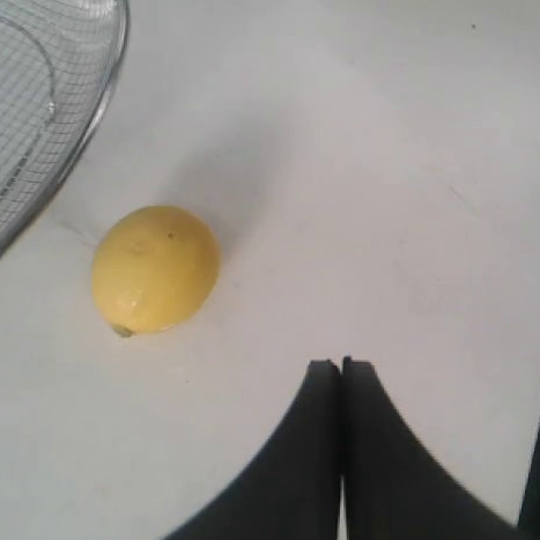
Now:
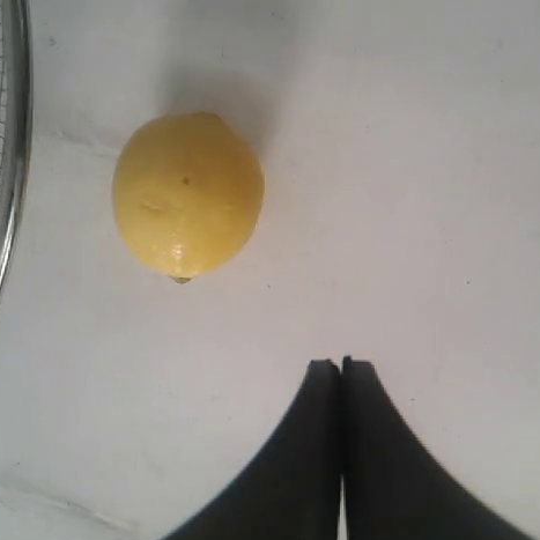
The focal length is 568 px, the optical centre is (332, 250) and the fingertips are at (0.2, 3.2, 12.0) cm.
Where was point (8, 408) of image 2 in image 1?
out of view
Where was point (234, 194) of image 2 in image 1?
[200, 259]
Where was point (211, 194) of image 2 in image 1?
[185, 250]
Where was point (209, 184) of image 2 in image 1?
[186, 243]
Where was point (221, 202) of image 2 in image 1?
[190, 260]
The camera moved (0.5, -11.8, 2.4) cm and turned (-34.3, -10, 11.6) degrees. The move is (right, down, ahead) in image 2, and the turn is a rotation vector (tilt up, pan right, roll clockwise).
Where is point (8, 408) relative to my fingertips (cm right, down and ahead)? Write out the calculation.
Same point in image 1: out of view, so can't triangulate
Estimated depth ≈ 26.8 cm
Right of the camera ≈ -15.1 cm
Down from the camera ≈ 7.4 cm
Offset = (right, down, depth) − fingertips = (-15.1, 7.4, 26.8) − (0.2, 3.2, 12.0) = (-15.3, 4.2, 14.8) cm
Between the fingers? no
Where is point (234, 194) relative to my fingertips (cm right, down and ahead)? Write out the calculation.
Same point in image 1: (200, 259)
Lens distortion: small
With the camera's turn undone = (200, 259) rotated by (34.3, 10, -11.6) degrees = (256, -94)
Disparity in y = -94 − 194 = -288 px
Pixels from centre = -94 − 250 = -344 px
Depth = (focal length × move down − pixels from centre × move ahead) / disparity = (568 × (-11.8) − (-344) × 2.4) / (-288) = (-6702.4 − (-825.6)) / (-288) = -5876.8 / (-288) = 20.4 cm
Right of the camera = (x − centre x) × depth / focal length = (234 − 332) × 20.4 / 568 = -3.5 cm
Down from the camera = (y − centre y) × depth / focal length = (194 − 250) × 20.4 / 568 = -2.0 cm
Offset = (right, down, depth) − fingertips = (-3.5, -2.0, 20.4) − (0.2, 3.2, 12.0) = (-3.7, -5.2, 8.4) cm
Between the fingers? no
